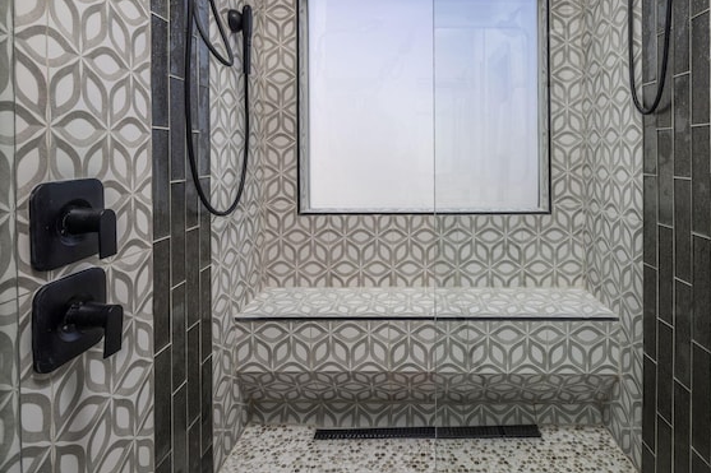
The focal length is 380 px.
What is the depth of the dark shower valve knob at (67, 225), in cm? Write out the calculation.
Endpoints: (69, 180), (69, 265)
Actual size ≈ 14.2 cm
Size in pixels = 265 - 180 = 85 px
Depth = focal length × actual size / size in pixels = 380 × 14.2 / 85 = 63.5 cm
